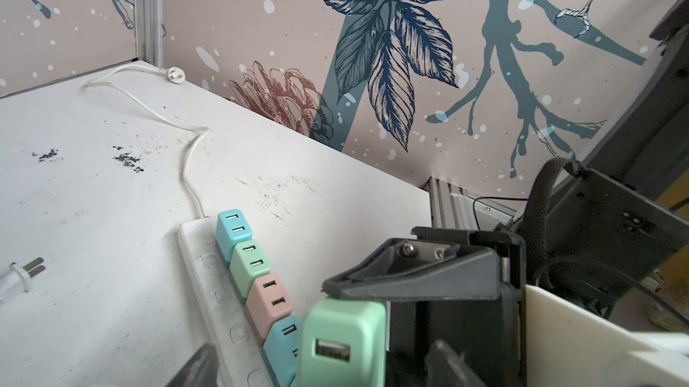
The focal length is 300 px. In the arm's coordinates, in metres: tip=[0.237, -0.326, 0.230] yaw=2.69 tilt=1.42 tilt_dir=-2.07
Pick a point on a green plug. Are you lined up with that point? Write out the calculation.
Green plug: pixel (340, 367)
Spot straight below the gripper: (313, 368)
Offset right in the image ~ 0.009 m
Offset up in the image ~ 0.000 m
Image right, in the arm's axes = (cos(yaw), sin(yaw)) = (cos(2.69), sin(2.69)) = (-0.900, 0.436)
Image up, in the arm's axes = (-sin(yaw), cos(yaw)) = (-0.436, -0.900)
Move = offset right * image right + offset up * image up = 0.009 * (-0.900, 0.436) + 0.000 * (-0.436, -0.900) = (-0.008, 0.004) m
Goal = tip + move = (0.237, -0.326) + (-0.008, 0.004) = (0.229, -0.322) m
Length of the move = sqrt((-0.008)**2 + 0.004**2) = 0.009 m
Lined up (within 0.02 m)? 0.009 < 0.02, so yes
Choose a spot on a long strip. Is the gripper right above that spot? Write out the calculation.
Long strip: pixel (223, 293)
Spot straight below the gripper: (313, 368)
Offset right in the image ~ -0.047 m
Offset up in the image ~ 0.141 m
Image right, in the arm's axes = (cos(yaw), sin(yaw)) = (cos(2.69), sin(2.69)) = (-0.900, 0.436)
Image up, in the arm's axes = (-sin(yaw), cos(yaw)) = (-0.436, -0.900)
Move = offset right * image right + offset up * image up = -0.047 * (-0.900, 0.436) + 0.141 * (-0.436, -0.900) = (-0.019, -0.147) m
Goal = tip + move = (0.237, -0.326) + (-0.019, -0.147) = (0.218, -0.473) m
Length of the move = sqrt((-0.019)**2 + (-0.147)**2) = 0.148 m
Lined up (within 0.02 m)? 0.148 >= 0.02, so no
